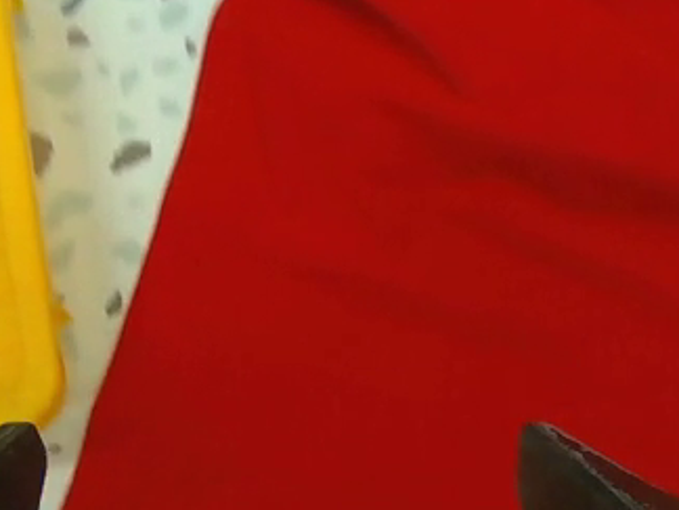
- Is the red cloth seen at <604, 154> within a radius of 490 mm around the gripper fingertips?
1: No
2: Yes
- 2
